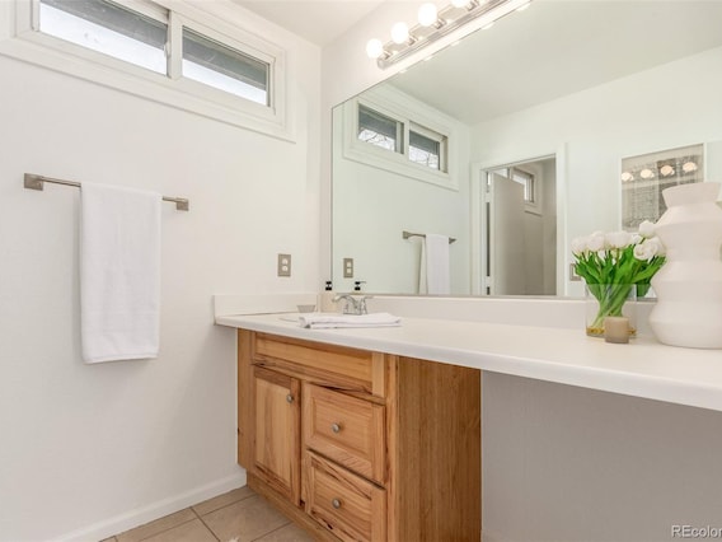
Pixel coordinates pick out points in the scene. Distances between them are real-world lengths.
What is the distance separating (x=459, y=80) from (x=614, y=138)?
0.64 metres

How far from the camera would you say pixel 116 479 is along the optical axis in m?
1.38

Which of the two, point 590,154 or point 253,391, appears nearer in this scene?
point 590,154

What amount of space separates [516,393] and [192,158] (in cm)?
157

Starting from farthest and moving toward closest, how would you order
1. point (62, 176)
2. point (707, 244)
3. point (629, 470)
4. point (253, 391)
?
point (253, 391)
point (62, 176)
point (629, 470)
point (707, 244)

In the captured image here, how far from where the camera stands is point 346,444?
115 centimetres

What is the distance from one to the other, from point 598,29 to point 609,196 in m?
0.52

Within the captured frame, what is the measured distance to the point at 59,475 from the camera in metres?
1.26

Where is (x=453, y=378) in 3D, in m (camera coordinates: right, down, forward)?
(0.28, 0.33, 1.18)

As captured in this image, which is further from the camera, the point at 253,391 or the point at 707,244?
the point at 253,391

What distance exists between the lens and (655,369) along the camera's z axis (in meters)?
0.64

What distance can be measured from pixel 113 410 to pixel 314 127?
5.41ft

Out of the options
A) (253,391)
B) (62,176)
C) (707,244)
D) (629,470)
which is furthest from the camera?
(253,391)

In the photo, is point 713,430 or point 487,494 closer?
point 713,430

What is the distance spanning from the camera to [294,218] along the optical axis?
1.98m

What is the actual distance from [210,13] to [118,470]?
1.94 m

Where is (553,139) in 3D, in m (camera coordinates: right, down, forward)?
(0.64, -0.44, 1.28)

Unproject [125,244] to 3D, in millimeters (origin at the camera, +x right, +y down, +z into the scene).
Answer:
(-860, -95, 1348)

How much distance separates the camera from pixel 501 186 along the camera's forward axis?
4.58ft

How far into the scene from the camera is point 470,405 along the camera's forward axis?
4.14ft

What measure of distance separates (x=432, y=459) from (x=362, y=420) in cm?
23

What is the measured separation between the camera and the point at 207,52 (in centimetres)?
172

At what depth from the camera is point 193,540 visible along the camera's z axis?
4.39 ft
